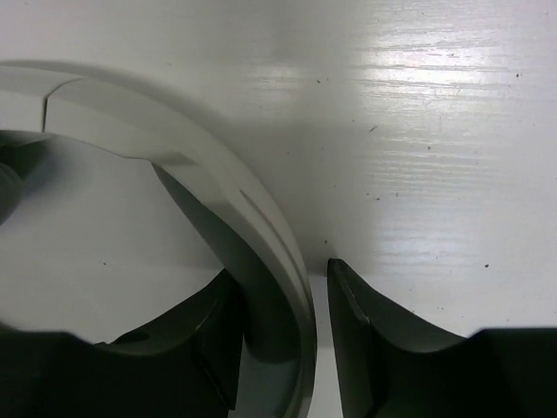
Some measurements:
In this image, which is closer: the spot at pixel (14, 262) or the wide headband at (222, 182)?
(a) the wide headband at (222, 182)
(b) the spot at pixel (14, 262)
(a)

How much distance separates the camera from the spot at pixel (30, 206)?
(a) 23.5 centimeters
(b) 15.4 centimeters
(b)

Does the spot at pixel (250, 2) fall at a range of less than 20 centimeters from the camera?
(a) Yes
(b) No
(a)

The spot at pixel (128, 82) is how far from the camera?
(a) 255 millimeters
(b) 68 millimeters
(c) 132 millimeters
(c)

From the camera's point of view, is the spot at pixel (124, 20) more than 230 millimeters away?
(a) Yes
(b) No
(b)

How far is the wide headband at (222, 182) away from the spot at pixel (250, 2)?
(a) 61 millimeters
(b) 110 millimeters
(a)

